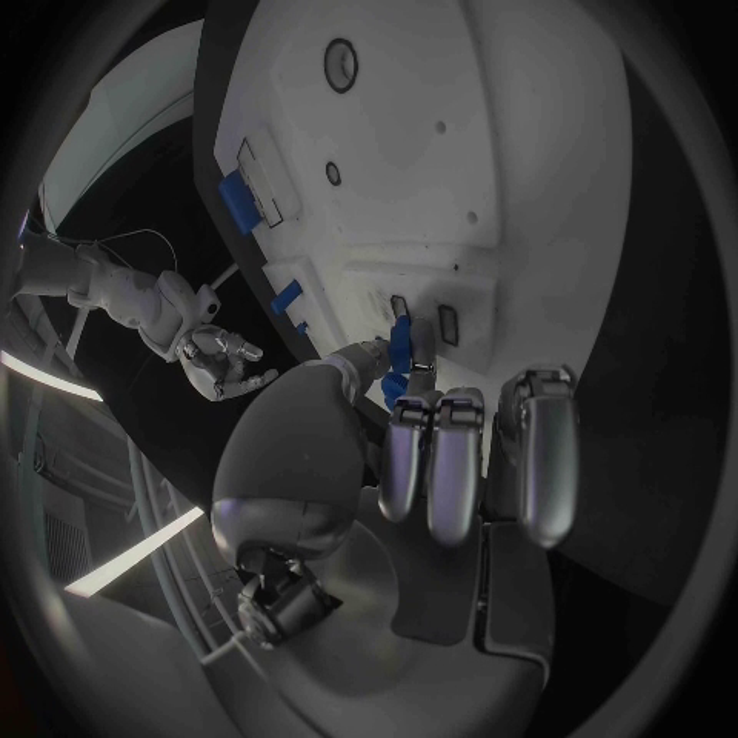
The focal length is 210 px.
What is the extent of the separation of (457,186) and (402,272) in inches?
2.27

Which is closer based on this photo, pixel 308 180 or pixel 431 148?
pixel 431 148

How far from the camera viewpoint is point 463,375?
0.480ft

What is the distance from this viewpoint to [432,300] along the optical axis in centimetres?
11.6

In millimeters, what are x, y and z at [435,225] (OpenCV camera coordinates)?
(29, -54, 85)

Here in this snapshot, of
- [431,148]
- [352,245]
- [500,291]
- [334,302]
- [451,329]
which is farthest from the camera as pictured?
[334,302]

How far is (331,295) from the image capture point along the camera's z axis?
0.223 meters

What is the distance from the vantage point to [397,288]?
0.431ft

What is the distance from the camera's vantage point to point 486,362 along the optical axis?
113 mm

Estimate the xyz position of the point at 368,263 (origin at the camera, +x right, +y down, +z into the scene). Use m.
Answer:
(-0.003, -0.063, 0.146)

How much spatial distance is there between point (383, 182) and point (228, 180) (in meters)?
0.206

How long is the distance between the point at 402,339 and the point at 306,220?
0.129 metres

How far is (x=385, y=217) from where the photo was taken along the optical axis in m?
0.102

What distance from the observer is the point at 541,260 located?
6.5 cm

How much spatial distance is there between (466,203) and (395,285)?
0.066m

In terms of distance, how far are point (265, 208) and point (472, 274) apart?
0.188 metres

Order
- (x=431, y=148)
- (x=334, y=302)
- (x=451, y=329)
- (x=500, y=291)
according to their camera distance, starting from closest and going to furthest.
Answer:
(x=431, y=148) → (x=500, y=291) → (x=451, y=329) → (x=334, y=302)

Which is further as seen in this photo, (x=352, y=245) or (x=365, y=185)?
(x=352, y=245)

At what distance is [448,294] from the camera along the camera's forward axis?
0.346 ft

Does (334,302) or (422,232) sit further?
(334,302)

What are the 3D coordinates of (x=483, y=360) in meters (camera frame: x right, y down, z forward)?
(0.066, -0.005, 0.114)

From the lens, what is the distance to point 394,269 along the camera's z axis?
0.127m

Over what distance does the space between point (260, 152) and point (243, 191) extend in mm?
81
